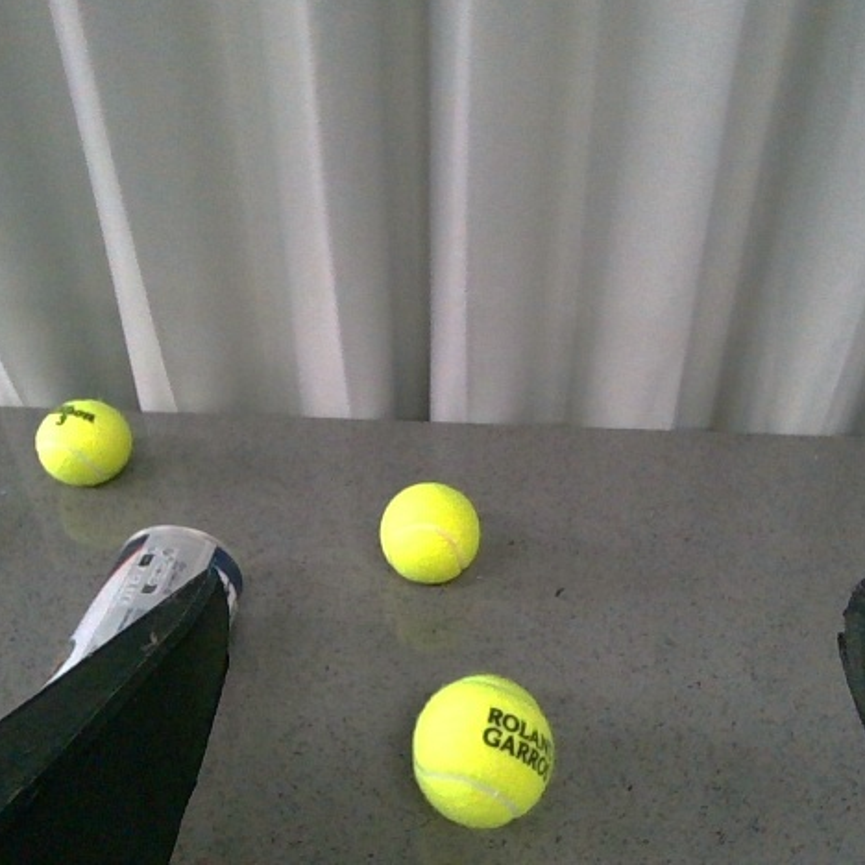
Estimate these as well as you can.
would 40cm of forward travel leave the gripper short of the can no
Which way is the can, left or right of the gripper jaws? Looks like left.
Question for the scene: gripper goes 33cm ahead in its facing direction — is the ball near [485, 755] still beyond it? no
